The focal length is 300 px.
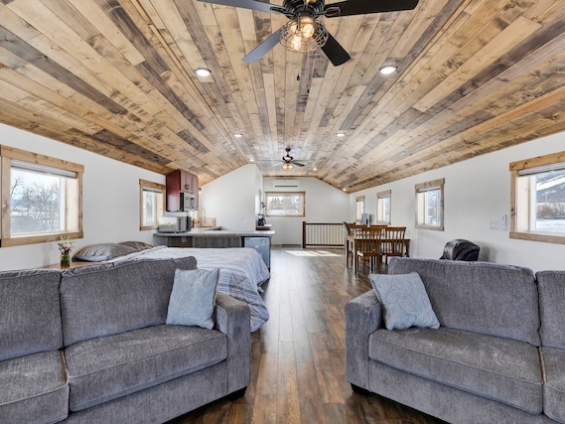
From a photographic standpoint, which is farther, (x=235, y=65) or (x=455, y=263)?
(x=235, y=65)

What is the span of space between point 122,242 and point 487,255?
4.92 m

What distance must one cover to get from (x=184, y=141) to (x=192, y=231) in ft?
6.51

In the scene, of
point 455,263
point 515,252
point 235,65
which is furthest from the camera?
point 515,252

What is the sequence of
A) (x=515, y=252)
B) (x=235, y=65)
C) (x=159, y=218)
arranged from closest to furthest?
(x=235, y=65), (x=515, y=252), (x=159, y=218)

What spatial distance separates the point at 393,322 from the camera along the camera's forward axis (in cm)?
198

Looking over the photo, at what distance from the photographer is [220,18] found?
80.0 inches

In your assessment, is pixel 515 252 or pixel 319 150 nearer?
pixel 515 252

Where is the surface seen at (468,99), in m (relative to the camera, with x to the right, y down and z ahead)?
(1.79, -1.08, 2.96)

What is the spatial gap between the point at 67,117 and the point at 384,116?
139 inches

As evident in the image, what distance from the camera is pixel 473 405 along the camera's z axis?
62.8 inches

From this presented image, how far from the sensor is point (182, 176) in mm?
5778

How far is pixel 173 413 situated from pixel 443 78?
3.30 metres

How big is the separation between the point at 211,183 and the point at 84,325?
246 inches

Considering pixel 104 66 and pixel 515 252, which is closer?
pixel 104 66

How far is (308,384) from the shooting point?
211cm

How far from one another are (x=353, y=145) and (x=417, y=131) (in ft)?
5.11

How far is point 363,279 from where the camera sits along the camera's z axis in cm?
543

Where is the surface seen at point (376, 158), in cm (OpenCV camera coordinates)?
(179, -102, 581)

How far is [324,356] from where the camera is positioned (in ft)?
8.26

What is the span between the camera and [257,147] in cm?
589

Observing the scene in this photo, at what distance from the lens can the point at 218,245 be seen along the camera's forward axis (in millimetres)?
5632

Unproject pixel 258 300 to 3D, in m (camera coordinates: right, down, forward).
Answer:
(-0.25, 0.93, 3.16)
